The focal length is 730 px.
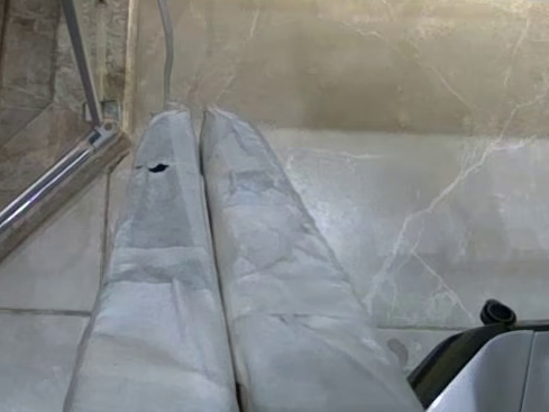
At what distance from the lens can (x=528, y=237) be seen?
78.2cm

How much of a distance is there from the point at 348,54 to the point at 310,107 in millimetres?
73

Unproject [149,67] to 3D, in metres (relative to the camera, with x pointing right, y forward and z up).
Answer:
(-0.131, 0.747, 0.143)

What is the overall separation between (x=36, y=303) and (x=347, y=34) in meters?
0.424

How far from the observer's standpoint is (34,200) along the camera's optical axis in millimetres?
666

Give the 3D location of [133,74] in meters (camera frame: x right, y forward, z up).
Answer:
(-0.146, 0.734, 0.134)

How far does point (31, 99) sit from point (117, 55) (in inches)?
3.82

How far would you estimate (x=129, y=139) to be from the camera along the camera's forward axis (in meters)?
0.700

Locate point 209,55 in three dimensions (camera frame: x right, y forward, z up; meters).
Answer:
(-0.070, 0.763, 0.157)

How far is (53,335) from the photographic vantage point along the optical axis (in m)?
0.677

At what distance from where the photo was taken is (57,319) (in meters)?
0.681

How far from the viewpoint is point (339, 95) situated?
77.9 cm

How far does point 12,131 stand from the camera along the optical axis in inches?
27.03

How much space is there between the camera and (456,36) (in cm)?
81.5

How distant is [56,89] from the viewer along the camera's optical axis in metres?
0.710

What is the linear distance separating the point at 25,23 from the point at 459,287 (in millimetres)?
511
